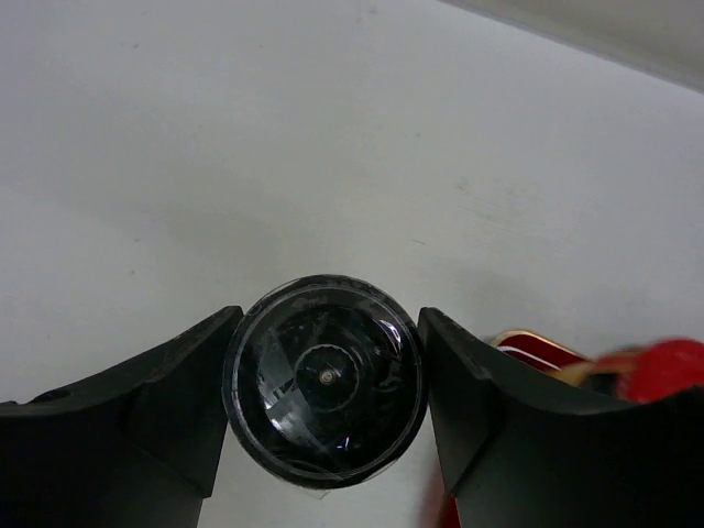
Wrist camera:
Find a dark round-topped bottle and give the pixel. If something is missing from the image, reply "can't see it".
(325, 380)
